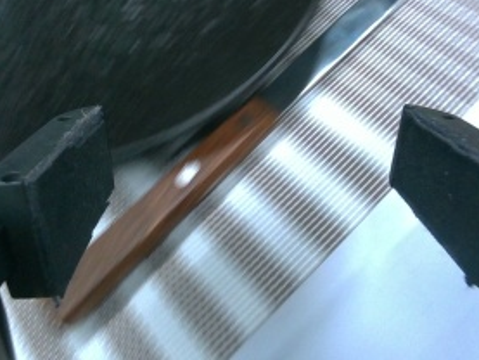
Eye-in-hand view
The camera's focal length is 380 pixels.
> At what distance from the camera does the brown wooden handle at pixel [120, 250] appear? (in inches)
5.1 inches from the camera.
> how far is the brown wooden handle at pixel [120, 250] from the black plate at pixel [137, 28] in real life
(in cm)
Around 9.7 centimetres, point to point.
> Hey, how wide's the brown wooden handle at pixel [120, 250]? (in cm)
Around 1.5 centimetres across.
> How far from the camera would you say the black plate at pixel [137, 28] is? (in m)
The depth is 0.168 metres.
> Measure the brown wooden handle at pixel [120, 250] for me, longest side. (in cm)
I'd put the brown wooden handle at pixel [120, 250] at 10.2 centimetres.
